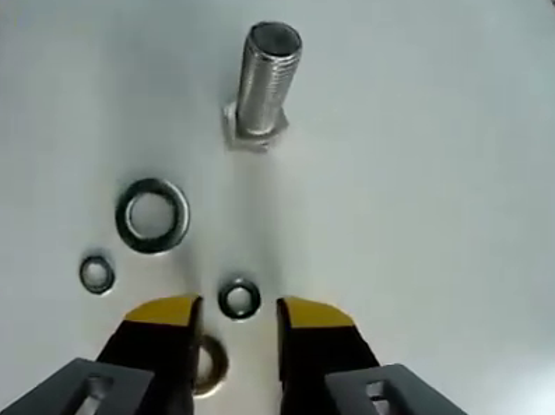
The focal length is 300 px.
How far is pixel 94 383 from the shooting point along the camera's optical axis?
56mm

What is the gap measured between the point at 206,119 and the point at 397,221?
0.371ft

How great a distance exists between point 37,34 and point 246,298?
222mm

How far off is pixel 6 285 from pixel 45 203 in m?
0.054

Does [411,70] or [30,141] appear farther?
[411,70]

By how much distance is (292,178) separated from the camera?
0.143 m

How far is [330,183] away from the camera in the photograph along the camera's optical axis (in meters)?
0.147

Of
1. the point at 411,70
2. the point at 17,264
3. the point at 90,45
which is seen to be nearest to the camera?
the point at 17,264

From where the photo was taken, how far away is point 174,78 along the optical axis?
5.57 inches

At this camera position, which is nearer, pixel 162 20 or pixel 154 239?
pixel 154 239

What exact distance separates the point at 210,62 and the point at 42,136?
0.105 metres

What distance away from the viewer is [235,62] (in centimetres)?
15.0

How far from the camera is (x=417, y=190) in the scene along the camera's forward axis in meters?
0.156

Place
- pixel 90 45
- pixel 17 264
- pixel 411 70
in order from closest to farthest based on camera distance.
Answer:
pixel 17 264, pixel 90 45, pixel 411 70

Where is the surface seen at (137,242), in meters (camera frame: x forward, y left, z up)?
(0.123, 0.062, -0.017)

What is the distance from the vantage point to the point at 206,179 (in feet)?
0.443

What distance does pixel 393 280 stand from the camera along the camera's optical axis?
0.471 ft

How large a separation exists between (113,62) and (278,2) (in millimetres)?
116

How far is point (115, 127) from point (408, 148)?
0.163 meters

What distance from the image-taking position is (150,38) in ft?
0.472

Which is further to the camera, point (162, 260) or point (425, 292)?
point (425, 292)

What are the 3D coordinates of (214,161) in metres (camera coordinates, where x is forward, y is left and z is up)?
(0.138, 0.030, 0.022)

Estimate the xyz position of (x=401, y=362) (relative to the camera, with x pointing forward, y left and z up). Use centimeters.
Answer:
(13.6, -7.0, -8.5)
